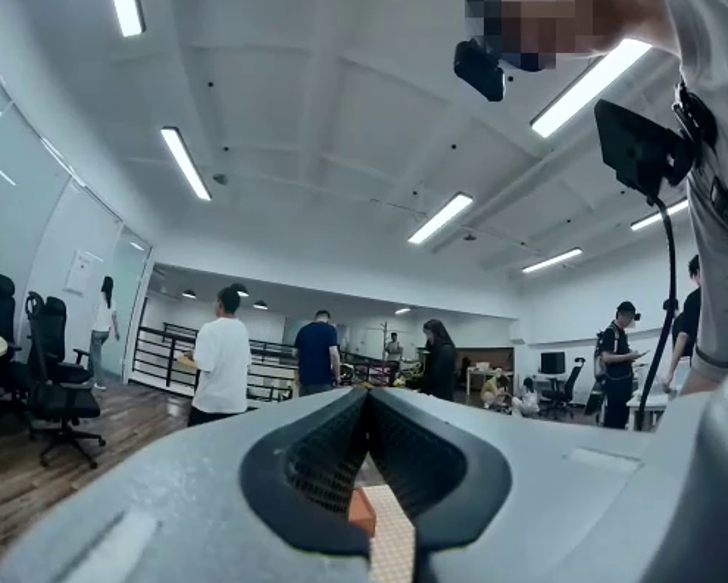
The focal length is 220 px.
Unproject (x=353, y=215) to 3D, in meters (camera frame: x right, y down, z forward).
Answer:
(-0.200, -1.480, 4.158)

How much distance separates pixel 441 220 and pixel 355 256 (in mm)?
2052

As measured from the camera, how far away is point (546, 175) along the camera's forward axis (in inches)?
86.71

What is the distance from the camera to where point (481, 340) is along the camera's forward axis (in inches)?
220.57

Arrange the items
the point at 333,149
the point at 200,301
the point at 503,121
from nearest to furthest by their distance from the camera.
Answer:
1. the point at 503,121
2. the point at 333,149
3. the point at 200,301

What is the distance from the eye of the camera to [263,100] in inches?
77.50

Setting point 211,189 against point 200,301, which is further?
point 200,301

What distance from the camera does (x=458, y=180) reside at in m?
2.942

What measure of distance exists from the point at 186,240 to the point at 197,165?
138.3 cm

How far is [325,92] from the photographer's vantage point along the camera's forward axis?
6.275ft

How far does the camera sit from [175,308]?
16.128ft

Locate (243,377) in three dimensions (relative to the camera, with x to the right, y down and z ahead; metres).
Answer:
(-0.892, 0.650, 1.480)

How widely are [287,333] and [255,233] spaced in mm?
2908

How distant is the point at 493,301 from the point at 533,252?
1.507 meters

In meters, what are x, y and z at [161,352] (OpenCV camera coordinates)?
(-3.890, 1.232, 3.313)

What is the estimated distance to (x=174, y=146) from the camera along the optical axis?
5.058ft

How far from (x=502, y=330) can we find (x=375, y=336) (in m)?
3.388

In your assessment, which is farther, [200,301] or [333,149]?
[200,301]

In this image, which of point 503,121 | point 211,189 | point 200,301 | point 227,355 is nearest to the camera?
point 227,355

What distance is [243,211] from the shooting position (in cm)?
380.3

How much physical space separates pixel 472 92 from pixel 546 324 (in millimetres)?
4978

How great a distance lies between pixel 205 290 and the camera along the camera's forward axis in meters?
5.372

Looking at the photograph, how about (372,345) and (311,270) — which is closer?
(311,270)
